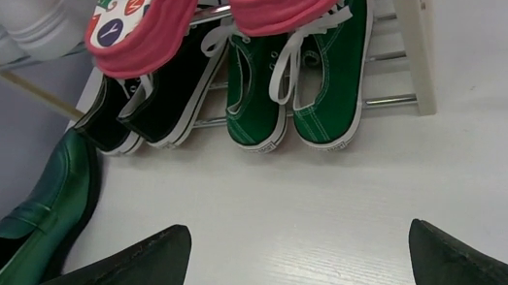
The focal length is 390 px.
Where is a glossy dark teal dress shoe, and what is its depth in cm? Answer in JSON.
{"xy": [39, 233], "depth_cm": 48.8}
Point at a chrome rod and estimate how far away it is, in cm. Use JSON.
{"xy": [408, 99], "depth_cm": 40.5}
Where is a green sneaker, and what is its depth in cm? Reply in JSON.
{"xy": [330, 46], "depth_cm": 38.6}
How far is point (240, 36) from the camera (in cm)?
41.0
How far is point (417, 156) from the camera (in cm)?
40.1
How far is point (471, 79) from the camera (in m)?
0.410
